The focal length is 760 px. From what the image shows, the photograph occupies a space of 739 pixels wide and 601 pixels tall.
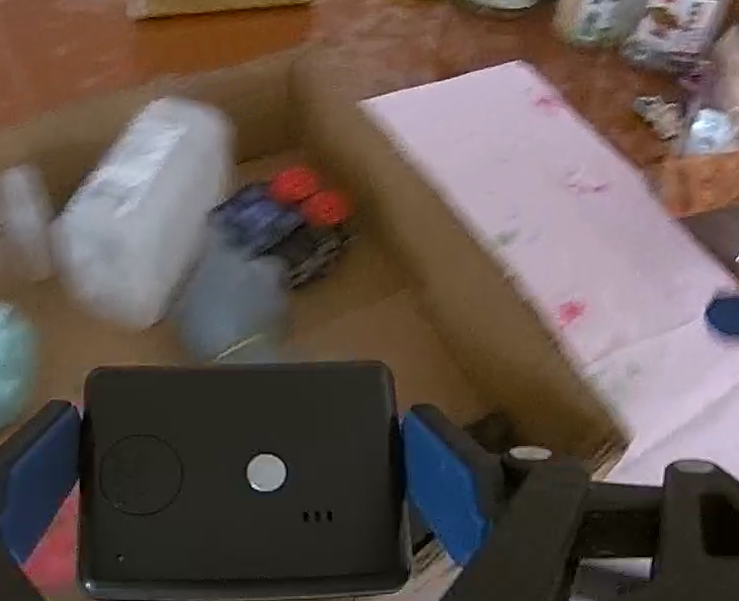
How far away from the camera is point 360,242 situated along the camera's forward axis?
1.182 feet

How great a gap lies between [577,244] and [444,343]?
0.120m

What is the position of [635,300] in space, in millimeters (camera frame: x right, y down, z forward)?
(142, 2, 384)

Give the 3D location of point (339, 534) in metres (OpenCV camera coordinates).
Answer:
(-0.005, 0.045, 0.141)

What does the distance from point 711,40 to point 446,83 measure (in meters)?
0.215

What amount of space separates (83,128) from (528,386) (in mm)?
223

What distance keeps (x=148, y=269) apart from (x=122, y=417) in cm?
15.5

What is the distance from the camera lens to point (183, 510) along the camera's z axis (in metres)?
0.137

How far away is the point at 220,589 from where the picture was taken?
0.133 meters

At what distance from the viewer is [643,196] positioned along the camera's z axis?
1.430 feet

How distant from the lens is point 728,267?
0.411 meters

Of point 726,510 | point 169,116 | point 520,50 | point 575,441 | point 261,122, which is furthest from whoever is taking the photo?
point 520,50

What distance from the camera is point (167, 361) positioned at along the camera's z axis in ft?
1.011

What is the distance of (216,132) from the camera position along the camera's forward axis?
317mm

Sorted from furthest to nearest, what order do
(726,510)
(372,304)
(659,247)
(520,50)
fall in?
(520,50), (659,247), (372,304), (726,510)

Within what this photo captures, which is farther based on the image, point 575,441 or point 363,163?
point 363,163

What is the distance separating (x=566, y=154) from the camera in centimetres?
44.9

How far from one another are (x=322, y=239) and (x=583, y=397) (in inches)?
5.26

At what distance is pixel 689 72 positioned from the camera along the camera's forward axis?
0.516m

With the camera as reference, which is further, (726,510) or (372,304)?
(372,304)

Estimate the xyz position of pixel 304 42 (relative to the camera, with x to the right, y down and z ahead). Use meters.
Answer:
(-0.042, -0.176, 0.493)

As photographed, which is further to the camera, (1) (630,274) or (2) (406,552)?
(1) (630,274)

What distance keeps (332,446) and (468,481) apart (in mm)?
38
